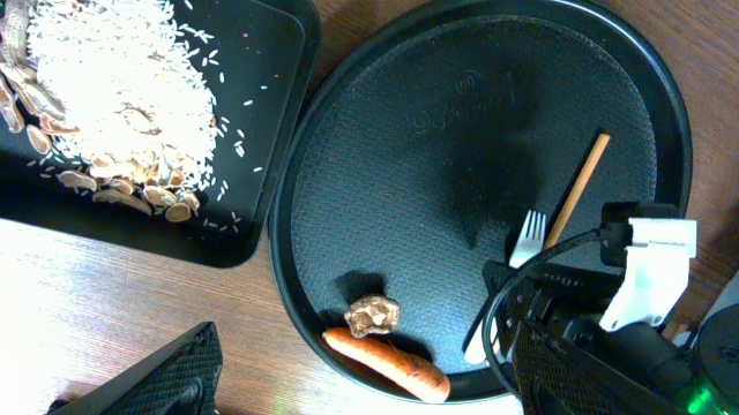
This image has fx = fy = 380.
**How far forward must the end effector still travel before its fingertips come level with the round tray at pixel <455, 119> in mm? Digits only.**
223

**How far forward must the end effector still travel before its fingertips come level with the carrot at pixel <398, 364> in mm? Digits only.**
166

**Before grasping the round tray at pixel <455, 119>, what lateral and vertical alignment move is needed in mm? Digits only. Positive means right and up.**
[67, 6]

